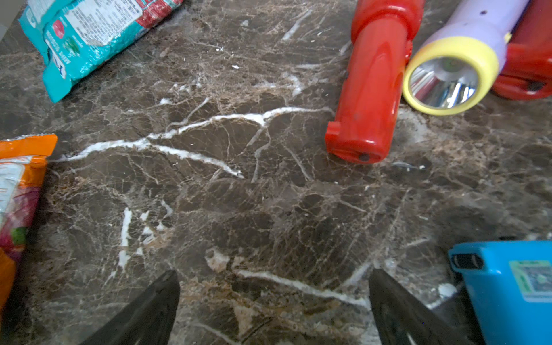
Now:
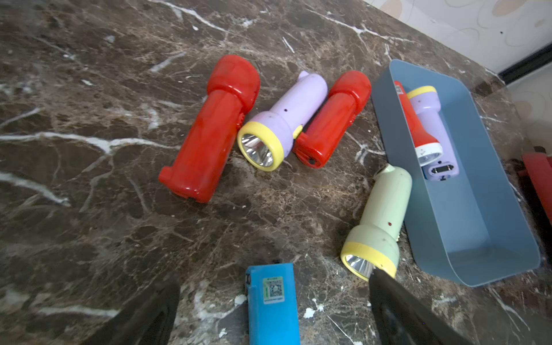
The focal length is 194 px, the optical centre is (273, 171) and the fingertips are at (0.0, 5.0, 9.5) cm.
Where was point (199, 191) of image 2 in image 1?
[379, 144]
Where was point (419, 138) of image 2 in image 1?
out of view
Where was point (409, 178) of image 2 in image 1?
out of view
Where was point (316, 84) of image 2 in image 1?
out of view
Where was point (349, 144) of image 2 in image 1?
out of view
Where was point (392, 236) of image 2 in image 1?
out of view
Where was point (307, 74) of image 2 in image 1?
out of view
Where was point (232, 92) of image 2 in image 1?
[394, 15]
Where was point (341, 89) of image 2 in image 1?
out of view
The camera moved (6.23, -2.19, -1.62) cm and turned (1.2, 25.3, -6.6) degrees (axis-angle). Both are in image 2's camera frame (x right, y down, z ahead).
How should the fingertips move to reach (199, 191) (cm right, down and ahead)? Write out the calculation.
In image 1: (379, 144)
Lens distortion: small
Corrected for the turn = (379, 144) rotated by (-1.2, -25.3, 6.6) degrees = (286, 157)
Disparity in x = 286 - 199 = 87 px
Pixels from centre = 286 - 273 = 13 px
Depth = (focal length * move right - pixels from centre * move ahead) / disparity = (194 * 6.23 - 13 * (-1.62)) / 87 = (1208.62 - (-21.06)) / 87 = 1229.68 / 87 = 14.1 cm
Right of the camera = (x - centre x) * depth / focal length = (199 - 273) * 14.1 / 194 = -5.4 cm
Down from the camera = (y - centre y) * depth / focal length = (191 - 171) * 14.1 / 194 = 1.5 cm
From the fingertips = (right, down, depth) - fingertips = (-5.4, 1.5, 14.1) - (0.0, 5.0, 9.5) = (-5.4, -3.5, 4.6) cm
Between the fingers? no
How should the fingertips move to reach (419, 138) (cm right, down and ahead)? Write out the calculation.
In image 1: out of view, so can't triangulate
Depth by eye ≈ 23.4 cm
Right of the camera ≈ 17.6 cm
Down from the camera ≈ -3.8 cm
From the fingertips = (right, down, depth) - fingertips = (17.6, -3.8, 23.4) - (0.0, 5.0, 9.5) = (17.6, -8.8, 13.9) cm
Between the fingers? no
